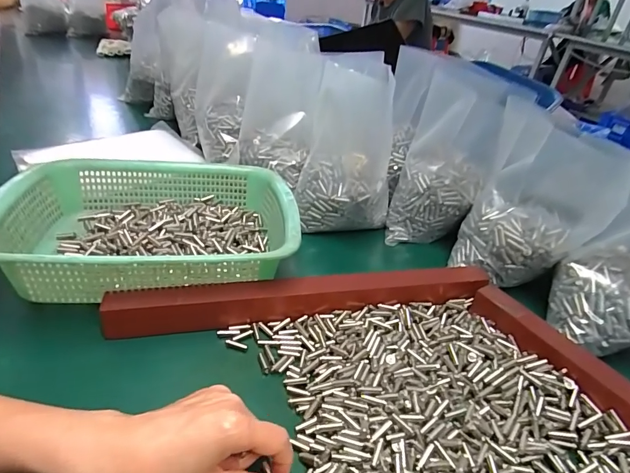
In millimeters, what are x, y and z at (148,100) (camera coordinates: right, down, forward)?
(-373, -304, 874)

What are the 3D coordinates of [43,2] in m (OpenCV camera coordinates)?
(-0.900, -0.773, 1.296)

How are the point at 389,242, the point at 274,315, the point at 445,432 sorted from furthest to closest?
the point at 389,242 > the point at 274,315 > the point at 445,432

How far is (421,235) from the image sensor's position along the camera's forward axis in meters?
0.551

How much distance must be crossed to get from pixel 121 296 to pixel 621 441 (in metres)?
0.440

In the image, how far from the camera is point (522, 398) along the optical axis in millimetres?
344

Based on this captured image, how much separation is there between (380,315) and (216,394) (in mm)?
200

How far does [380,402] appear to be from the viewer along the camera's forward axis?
314 mm

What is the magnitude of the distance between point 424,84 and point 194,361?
1.519ft

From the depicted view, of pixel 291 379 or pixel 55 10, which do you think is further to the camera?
pixel 55 10

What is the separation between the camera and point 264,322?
398mm

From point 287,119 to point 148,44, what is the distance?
1.421 ft

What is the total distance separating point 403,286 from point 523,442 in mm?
170

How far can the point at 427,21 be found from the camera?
1376 mm

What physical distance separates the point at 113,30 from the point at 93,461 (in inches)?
63.37

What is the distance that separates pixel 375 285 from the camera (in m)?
0.413

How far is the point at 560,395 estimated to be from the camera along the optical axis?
0.347m

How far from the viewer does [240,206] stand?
0.548 m

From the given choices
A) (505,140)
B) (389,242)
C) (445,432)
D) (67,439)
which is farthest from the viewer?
(389,242)

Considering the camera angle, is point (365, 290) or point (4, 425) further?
point (365, 290)

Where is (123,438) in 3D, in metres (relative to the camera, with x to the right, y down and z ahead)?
(-0.114, 0.121, 0.234)

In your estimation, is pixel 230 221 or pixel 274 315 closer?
pixel 274 315

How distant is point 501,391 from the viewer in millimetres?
344
